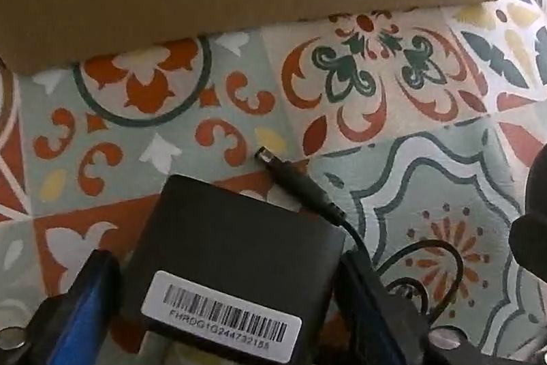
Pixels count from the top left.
The black power adapter at pixel x=229, y=273 lies at roughly 10.0 centimetres from the camera.
The breadth of the black power adapter at pixel x=229, y=273 is about 5.1 centimetres.
